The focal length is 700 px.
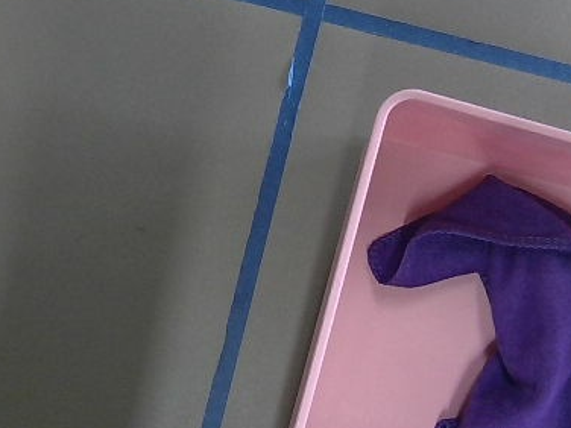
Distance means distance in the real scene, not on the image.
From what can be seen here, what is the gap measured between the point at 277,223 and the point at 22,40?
0.168 metres

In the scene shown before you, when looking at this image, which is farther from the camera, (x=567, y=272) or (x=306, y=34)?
(x=306, y=34)

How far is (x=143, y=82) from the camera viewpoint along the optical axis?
0.377 m

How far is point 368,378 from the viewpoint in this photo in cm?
38.1

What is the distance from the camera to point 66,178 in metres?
0.378

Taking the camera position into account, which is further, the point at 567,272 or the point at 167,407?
the point at 167,407

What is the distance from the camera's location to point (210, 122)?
37.8 centimetres

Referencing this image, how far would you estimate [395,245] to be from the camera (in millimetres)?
373

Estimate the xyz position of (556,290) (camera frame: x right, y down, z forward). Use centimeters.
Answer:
(13.6, 3.9, 35.2)

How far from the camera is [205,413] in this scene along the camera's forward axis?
1.262 ft

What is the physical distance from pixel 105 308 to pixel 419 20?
231mm

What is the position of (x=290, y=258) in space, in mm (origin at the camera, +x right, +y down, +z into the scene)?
(3, 24, 382)

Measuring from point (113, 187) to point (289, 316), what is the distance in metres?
0.118

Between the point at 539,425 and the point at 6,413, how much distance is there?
27.7 cm

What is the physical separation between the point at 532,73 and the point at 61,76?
256 millimetres

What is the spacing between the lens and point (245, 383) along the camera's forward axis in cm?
38.4

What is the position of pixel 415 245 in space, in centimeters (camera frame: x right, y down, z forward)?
(6.6, 1.6, 35.8)

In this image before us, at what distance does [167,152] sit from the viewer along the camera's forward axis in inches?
14.90

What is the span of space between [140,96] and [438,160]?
0.537 ft

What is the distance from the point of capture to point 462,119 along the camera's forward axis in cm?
29.3

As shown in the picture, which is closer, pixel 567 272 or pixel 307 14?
pixel 567 272
